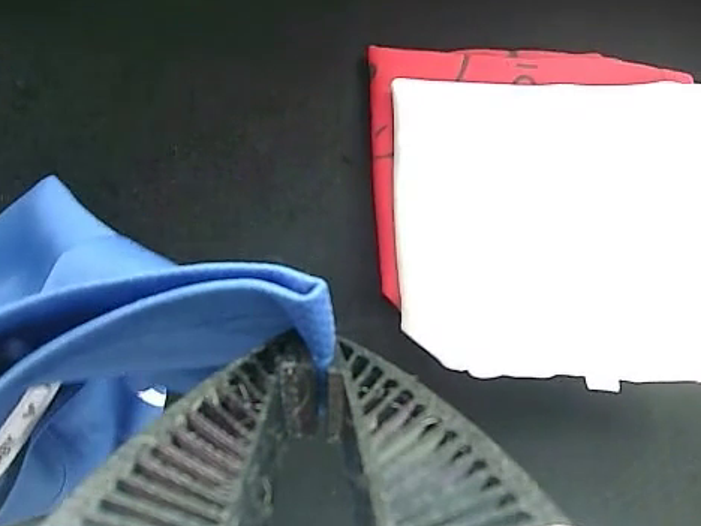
[request] is the spot at pixel (186, 297) more distant from the lens than the spot at pixel (574, 3)
Return a boolean.
[reply] false
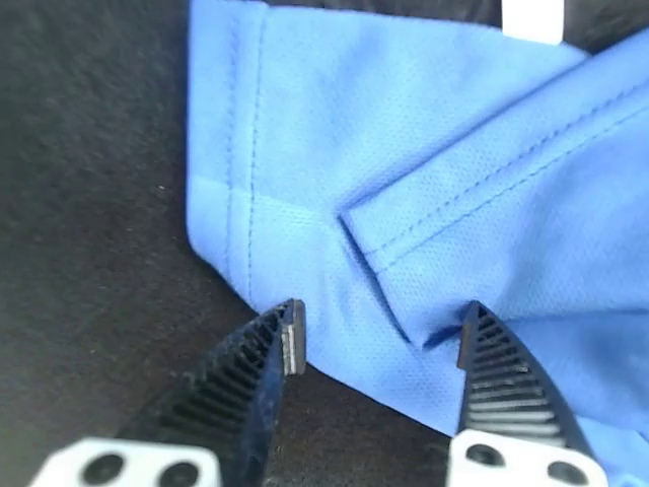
[request] is the spot at pixel (77, 18) more distant from the lens than the spot at pixel (485, 403)
Return a boolean.
[reply] true
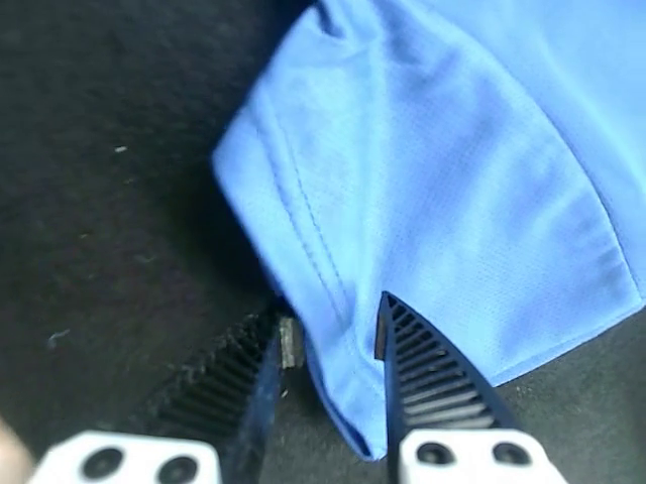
[request] is the spot at pixel (192, 466) more distant from the lens than the spot at pixel (397, 19)
Return a boolean.
[reply] false
